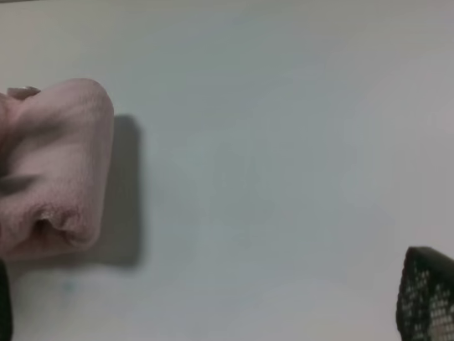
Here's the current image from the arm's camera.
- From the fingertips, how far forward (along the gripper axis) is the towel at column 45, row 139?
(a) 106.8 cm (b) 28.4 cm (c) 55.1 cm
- b
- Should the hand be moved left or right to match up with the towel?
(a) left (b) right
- a
